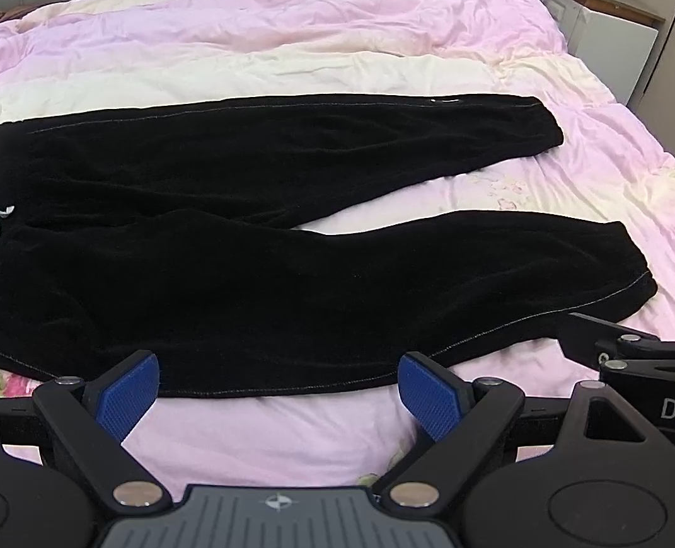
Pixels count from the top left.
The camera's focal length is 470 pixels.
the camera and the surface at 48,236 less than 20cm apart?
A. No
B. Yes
A. No
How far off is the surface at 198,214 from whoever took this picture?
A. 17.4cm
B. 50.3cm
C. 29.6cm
B. 50.3cm
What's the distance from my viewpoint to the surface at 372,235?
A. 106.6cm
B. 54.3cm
B. 54.3cm
